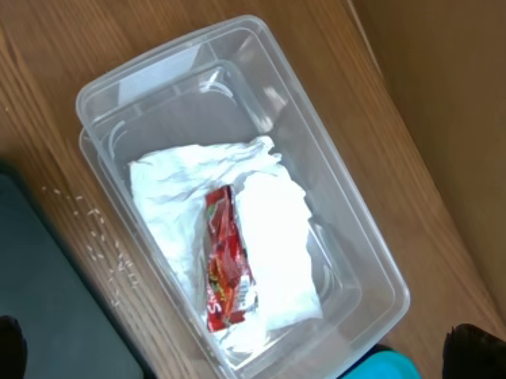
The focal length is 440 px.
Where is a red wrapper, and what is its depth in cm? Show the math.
Location: (230, 286)
Opposite edges: (227, 186), (232, 324)
Size in the image = √((232 - 227)² + (324 - 186)²) = 138 px
True size ≈ 13.2 cm
Depth = focal length × true size / size in the image = 440 × 13.2 / 138 = 42.1 cm
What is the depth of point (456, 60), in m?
0.475
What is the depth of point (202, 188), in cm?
44.4
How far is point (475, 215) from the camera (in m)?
0.550
